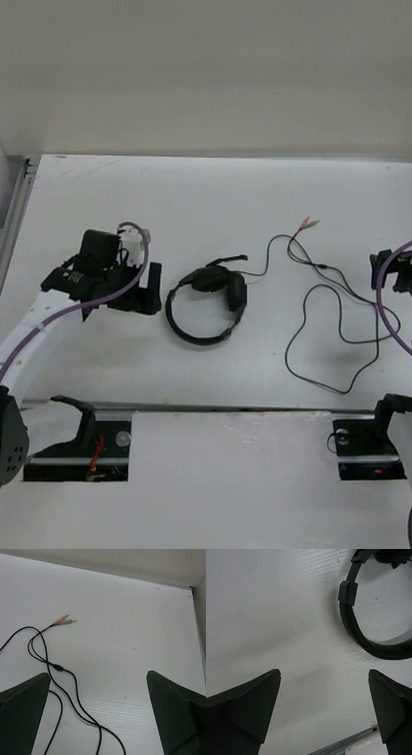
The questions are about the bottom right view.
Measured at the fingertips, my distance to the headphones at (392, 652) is 0.13 meters.
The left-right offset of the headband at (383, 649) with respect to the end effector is 0.08 meters right.
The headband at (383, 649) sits 0.24 meters from the camera.
